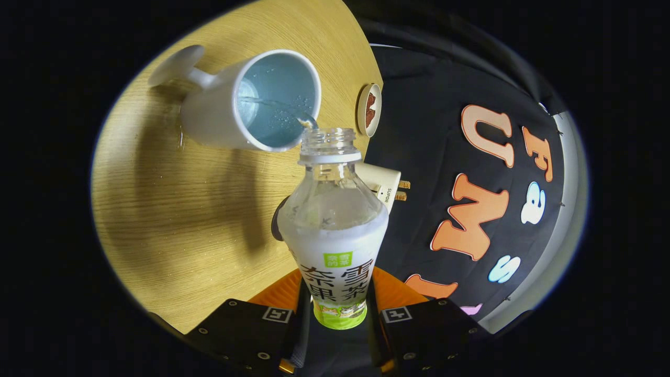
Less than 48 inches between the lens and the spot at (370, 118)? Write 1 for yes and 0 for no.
1

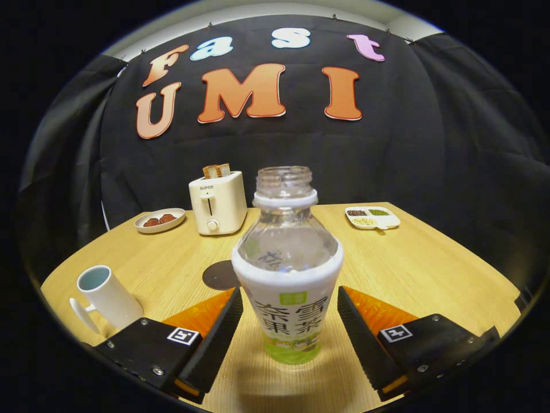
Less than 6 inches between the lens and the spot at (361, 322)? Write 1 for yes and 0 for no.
1

